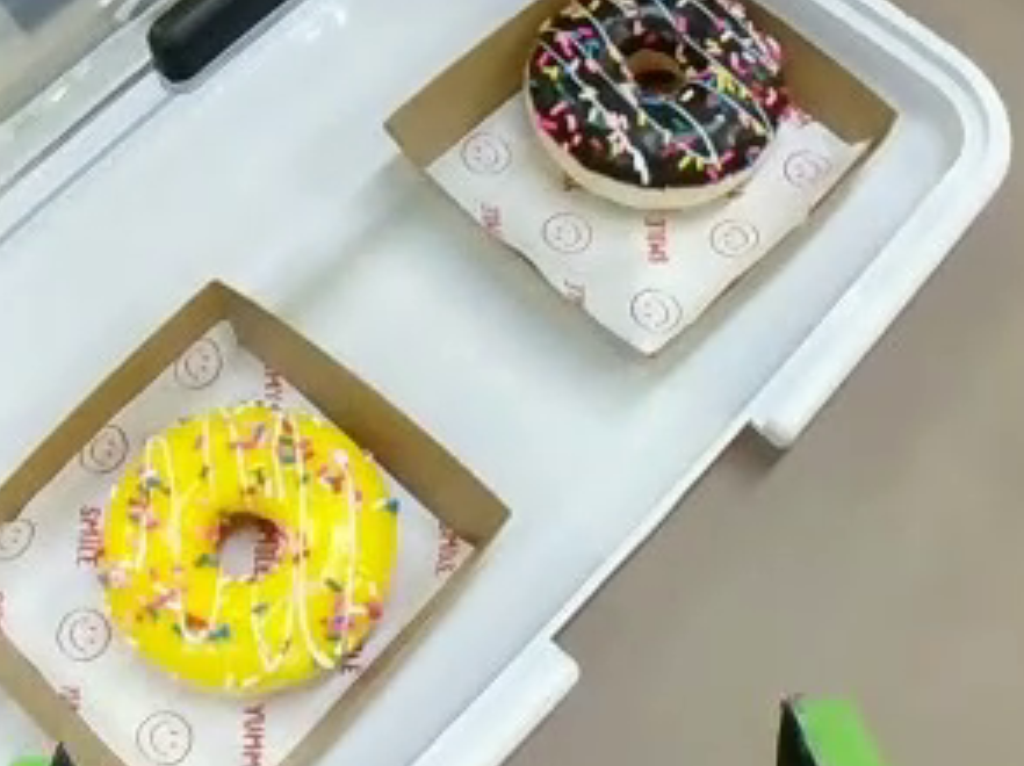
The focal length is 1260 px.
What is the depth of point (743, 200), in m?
0.440
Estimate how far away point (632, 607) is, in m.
0.401
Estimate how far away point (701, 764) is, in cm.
38.0
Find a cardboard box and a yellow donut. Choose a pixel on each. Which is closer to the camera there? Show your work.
Cardboard box: at (353, 405), depth ≈ 40.9 cm
Yellow donut: at (259, 631), depth ≈ 36.8 cm
Depths: 36.8 < 40.9
Closer to the camera: yellow donut
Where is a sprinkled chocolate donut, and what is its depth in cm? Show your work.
Position in the image: (656, 81)
Edge pixels: (527, 90), (781, 90)
Apparent size = 781 - 527 = 254 px
Real size ≈ 9.2 cm
Depth = focal length · real size / apparent size = 1260 · 9.2 / 254 = 45.6 cm
